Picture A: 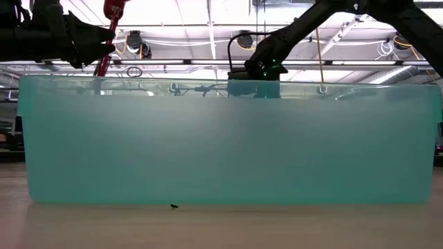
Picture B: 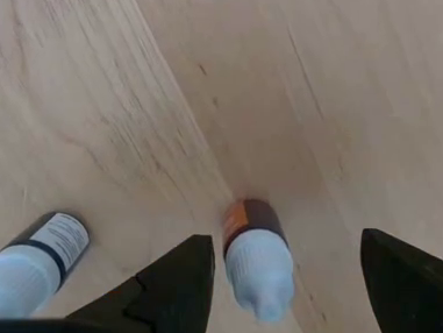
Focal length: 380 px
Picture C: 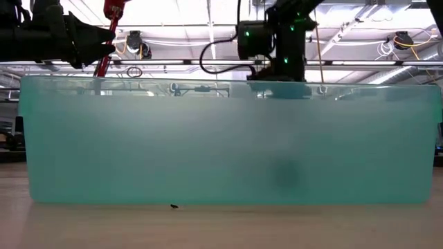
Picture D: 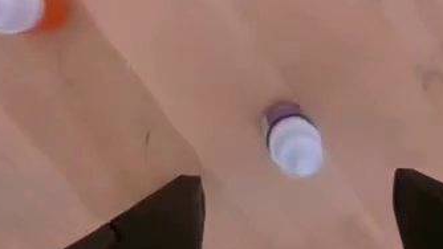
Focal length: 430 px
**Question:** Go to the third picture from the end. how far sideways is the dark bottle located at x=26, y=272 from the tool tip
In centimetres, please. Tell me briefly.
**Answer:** 7.2 cm left.

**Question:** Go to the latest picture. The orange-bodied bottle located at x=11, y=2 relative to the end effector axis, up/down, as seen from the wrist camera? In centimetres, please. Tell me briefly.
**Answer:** 4.2 cm up in the tool frame.

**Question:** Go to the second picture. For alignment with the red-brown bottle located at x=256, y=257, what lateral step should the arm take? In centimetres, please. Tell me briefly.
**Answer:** Roughly 1.0 cm left.

